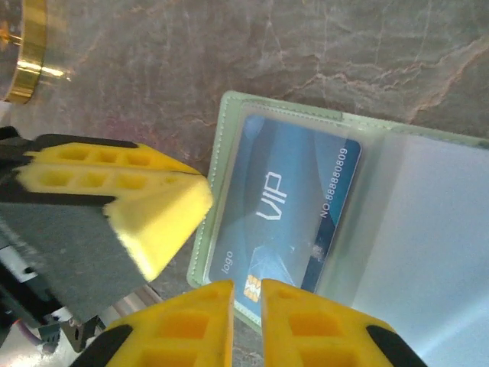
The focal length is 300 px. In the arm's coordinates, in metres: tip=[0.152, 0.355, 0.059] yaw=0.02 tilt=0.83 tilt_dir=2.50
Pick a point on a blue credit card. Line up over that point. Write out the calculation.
Blue credit card: at (294, 170)
Where the gripper would land: (306, 269)
Gap right in the picture ~ -0.005 m
Gap up in the picture ~ 0.040 m
Picture right, in the arm's axes = (cos(yaw), sin(yaw)) = (cos(0.02), sin(0.02)) = (1.000, 0.020)
Picture up, in the arm's axes = (-sin(yaw), cos(yaw)) = (-0.020, 1.000)
Move = gap right * picture right + gap up * picture up = -0.005 * (1.000, 0.020) + 0.040 * (-0.020, 1.000) = (-0.006, 0.040) m
New position = tip + move = (0.152, 0.355) + (-0.006, 0.040) = (0.146, 0.395) m
Distance to move = sqrt((-0.006)**2 + 0.040**2) = 0.040 m
Lined up already (within 0.02 m)? 0.040 >= 0.02, so no
